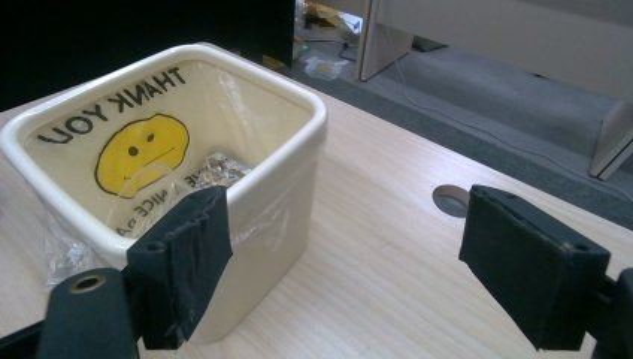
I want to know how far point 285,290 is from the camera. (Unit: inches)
11.1 inches.
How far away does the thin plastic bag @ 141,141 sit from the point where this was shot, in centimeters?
27.4 centimeters.
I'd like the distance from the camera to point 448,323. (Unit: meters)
0.270 meters.
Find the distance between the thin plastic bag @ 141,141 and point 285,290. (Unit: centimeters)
17.8 centimeters.
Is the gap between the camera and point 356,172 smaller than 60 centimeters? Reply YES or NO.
YES.
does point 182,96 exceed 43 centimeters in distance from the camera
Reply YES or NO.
NO.
